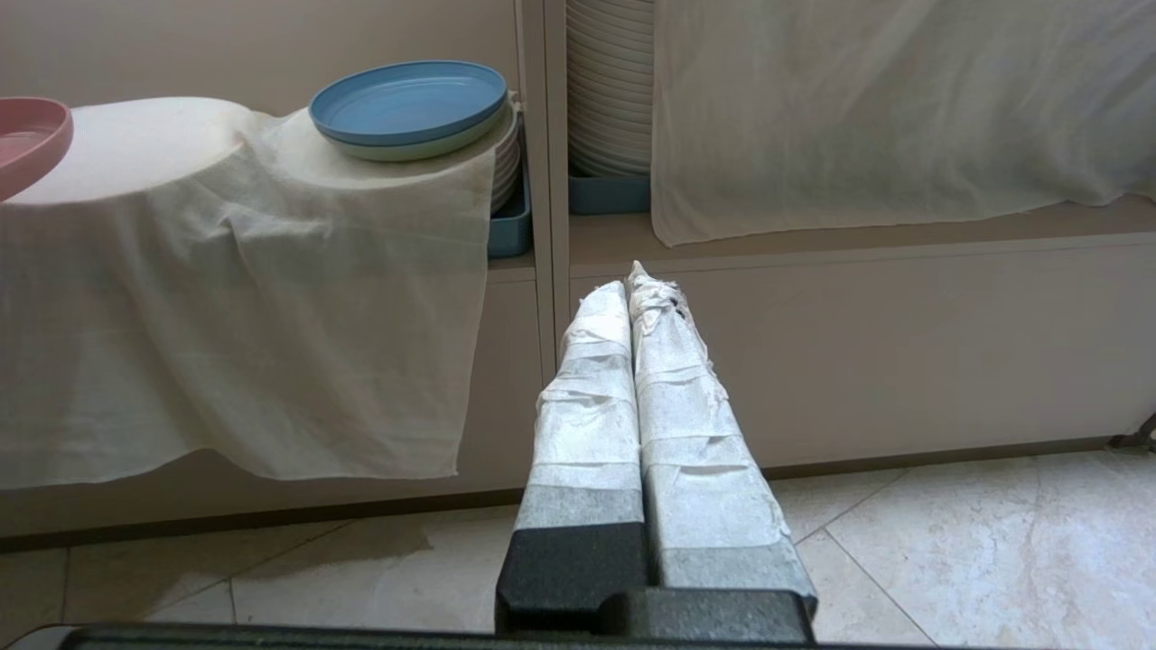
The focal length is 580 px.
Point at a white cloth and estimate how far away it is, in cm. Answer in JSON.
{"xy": [242, 269], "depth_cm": 50.8}
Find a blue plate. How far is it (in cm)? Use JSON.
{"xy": [407, 102], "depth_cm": 60.4}
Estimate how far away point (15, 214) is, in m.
0.471
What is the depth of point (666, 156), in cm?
55.8
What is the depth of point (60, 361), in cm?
49.1
